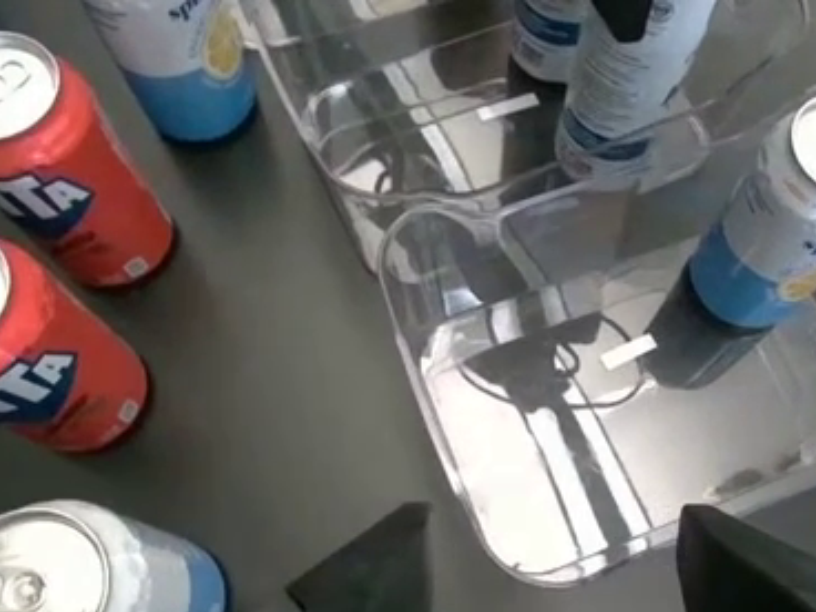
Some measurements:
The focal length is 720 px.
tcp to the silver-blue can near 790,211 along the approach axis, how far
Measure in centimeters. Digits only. 22.5
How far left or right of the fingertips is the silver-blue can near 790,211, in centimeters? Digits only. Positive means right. 11.8
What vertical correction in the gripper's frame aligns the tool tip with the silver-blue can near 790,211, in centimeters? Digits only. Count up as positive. 2.6
